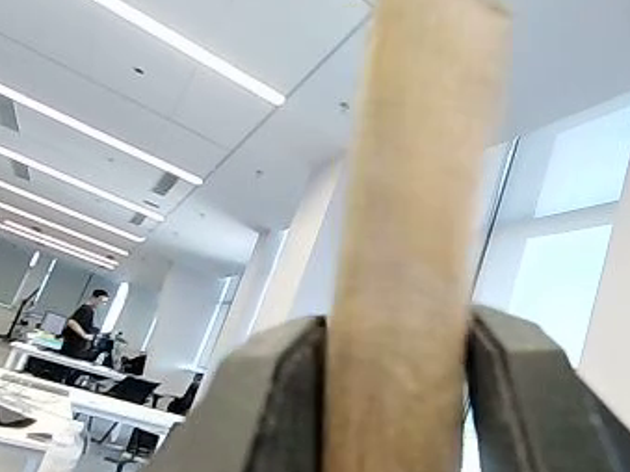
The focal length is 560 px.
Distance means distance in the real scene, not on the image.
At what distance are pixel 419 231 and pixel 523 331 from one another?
0.02 meters

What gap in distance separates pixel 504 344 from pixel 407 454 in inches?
0.84

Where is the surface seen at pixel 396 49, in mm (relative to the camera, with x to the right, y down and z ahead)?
(13, -28, 90)

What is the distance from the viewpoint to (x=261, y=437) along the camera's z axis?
60 mm

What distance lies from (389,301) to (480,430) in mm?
22

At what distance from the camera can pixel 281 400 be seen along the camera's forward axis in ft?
0.22

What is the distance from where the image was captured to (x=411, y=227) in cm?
8.4

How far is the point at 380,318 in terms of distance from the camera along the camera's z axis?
8.2 cm

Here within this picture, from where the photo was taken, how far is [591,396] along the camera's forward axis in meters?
0.06

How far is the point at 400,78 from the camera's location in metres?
0.09

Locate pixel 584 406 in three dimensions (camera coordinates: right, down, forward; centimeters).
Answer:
(3.1, 2.0, 6.1)

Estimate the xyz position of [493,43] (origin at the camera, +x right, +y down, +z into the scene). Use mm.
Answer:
(29, -31, 93)

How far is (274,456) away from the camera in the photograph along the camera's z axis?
62 millimetres

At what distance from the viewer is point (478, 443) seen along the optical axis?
72 mm

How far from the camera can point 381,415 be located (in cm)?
7.9

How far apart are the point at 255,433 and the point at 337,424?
0.072 feet
